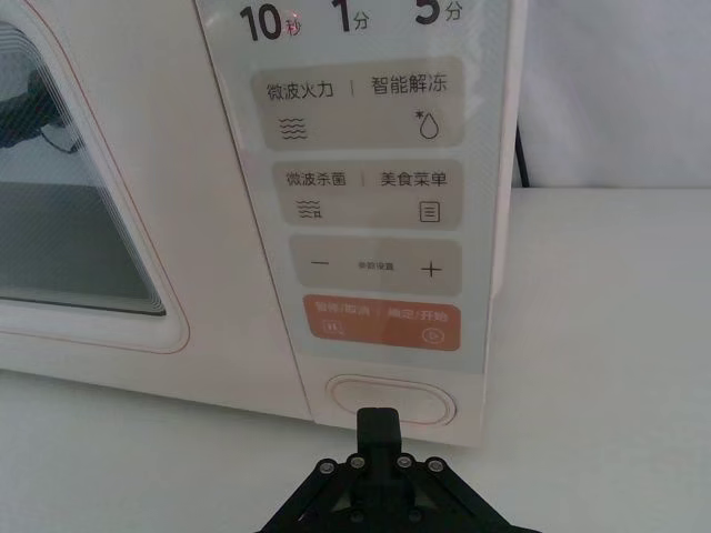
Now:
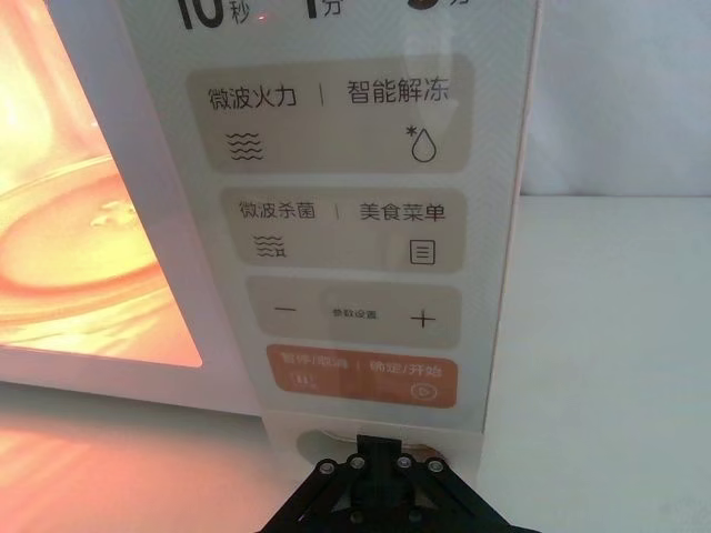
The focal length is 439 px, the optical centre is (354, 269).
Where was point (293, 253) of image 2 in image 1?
[327, 215]
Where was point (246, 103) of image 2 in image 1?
[295, 95]
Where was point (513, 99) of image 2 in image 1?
[495, 89]
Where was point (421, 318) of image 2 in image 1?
[429, 268]
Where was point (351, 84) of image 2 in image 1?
[374, 80]
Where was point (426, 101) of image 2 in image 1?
[430, 91]
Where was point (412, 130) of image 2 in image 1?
[420, 114]
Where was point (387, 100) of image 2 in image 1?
[401, 91]
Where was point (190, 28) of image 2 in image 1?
[256, 39]
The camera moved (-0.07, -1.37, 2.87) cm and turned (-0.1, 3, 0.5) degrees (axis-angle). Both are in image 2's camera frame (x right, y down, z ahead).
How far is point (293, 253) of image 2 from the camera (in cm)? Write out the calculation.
Match in image 1: (327, 215)
Lens distortion: small
Corrected for the turn = (327, 215) rotated by (0.1, -3, -0.5) degrees = (303, 214)
Shift in y = 214 - 253 = -39 px
Pixels from centre = 214 - 269 = -55 px
Depth = (focal length * move down - pixels from centre * move ahead) / shift = (439 * (-1.37) - (-55) * 2.87) / (-39) = (-601.43 - (-157.85)) / (-39) = -443.58 / (-39) = 11.4 cm
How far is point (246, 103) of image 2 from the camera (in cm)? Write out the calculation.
Match in image 1: (295, 95)
Lens distortion: small
Corrected for the turn = (295, 95) rotated by (0.1, -3, -0.5) degrees = (270, 93)
Shift in x = 270 - 246 = 24 px
Pixels from centre = 270 - 354 = -84 px
Depth = (focal length * move right - pixels from centre * move ahead) / shift = (439 * (-0.07) - (-84) * 2.87) / 24 = (-30.73 - (-241.08)) / 24 = 210.35 / 24 = 8.8 cm
